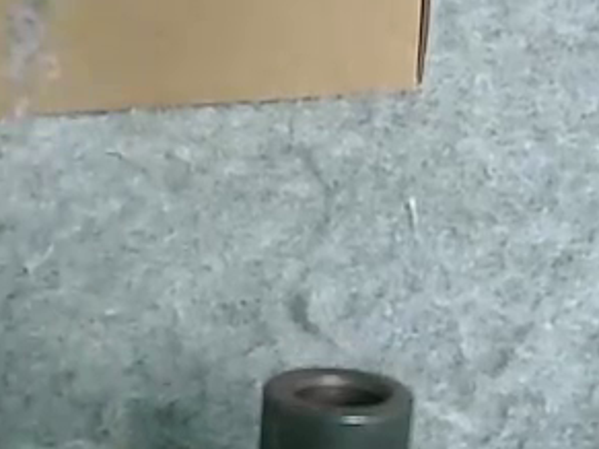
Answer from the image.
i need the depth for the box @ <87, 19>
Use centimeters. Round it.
22 cm.
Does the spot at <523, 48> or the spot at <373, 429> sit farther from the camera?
The spot at <523, 48>.
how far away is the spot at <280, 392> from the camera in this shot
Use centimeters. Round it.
11 cm.
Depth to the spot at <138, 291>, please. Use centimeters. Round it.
21 cm.
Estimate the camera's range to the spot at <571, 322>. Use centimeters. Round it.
20 cm.
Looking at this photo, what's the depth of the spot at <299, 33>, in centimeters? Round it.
23 cm.
